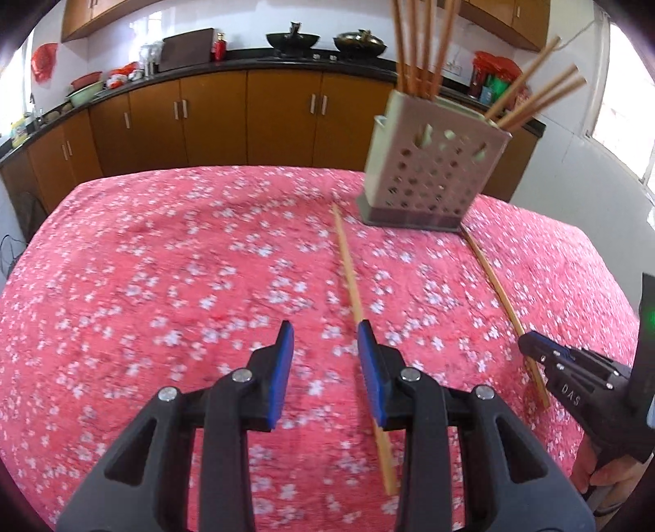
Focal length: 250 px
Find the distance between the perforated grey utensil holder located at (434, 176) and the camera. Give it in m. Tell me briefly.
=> Approximately 0.221 m.
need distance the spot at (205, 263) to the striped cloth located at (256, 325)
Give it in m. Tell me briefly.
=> I can't spot any striped cloth.
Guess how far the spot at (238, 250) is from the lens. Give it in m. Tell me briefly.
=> Somewhere near 0.214 m.
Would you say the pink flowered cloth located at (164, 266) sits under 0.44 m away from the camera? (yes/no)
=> yes
